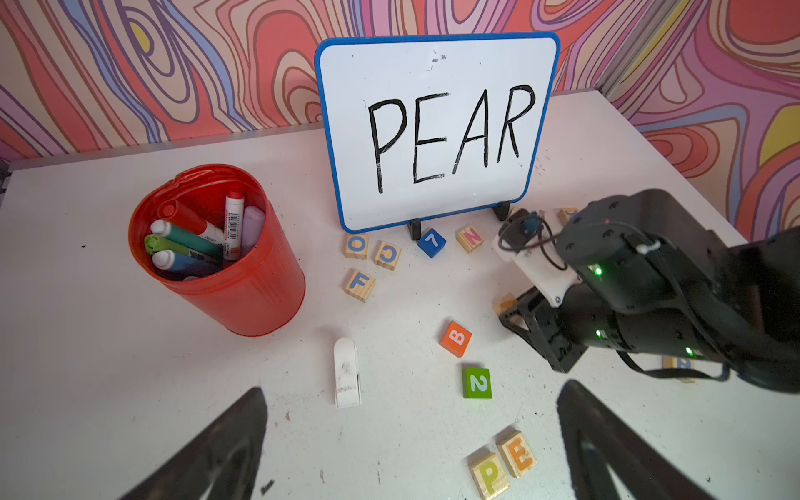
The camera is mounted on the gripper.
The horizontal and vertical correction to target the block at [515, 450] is 0.122 m right and 0.230 m down.
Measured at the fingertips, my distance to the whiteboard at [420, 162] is 0.317 m.
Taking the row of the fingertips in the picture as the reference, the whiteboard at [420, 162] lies above it.
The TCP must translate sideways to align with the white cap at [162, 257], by 0.189 m left.
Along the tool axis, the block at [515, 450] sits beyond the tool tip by 0.112 m.
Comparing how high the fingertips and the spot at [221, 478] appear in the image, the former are higher.
